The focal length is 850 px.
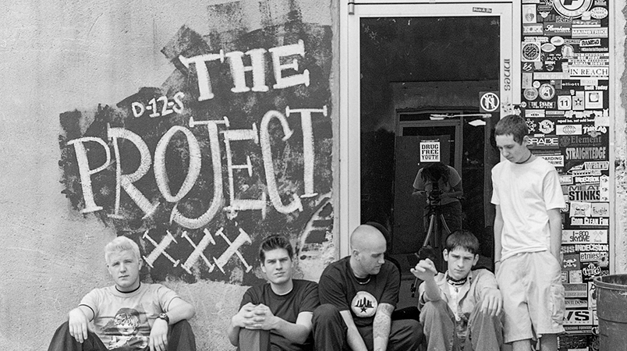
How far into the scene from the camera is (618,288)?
482cm

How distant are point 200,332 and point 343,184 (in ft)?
4.60

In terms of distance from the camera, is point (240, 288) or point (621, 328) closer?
point (621, 328)

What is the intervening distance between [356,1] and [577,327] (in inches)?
105

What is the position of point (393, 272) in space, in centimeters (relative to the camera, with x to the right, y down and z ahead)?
(50, 61, 531)

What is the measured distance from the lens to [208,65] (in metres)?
5.83

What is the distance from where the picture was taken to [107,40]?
5887 millimetres

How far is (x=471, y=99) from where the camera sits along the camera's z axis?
18.8 ft

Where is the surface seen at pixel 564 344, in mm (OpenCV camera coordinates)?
(1695, 1142, 5609)

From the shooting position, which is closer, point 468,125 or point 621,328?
point 621,328

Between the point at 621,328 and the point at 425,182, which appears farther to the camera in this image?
the point at 425,182

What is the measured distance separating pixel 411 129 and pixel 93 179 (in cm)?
220

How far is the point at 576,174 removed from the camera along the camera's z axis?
5616mm

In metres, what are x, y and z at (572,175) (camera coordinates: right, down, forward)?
(1.74, 0.00, 5.62)

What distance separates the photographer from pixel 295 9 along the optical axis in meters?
5.76

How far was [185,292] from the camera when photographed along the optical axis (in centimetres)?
582

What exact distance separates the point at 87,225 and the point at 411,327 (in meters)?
2.34

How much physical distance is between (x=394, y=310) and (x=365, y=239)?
683mm

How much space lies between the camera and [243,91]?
19.1 ft

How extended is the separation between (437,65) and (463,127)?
463mm

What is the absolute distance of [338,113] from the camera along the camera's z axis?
579 cm
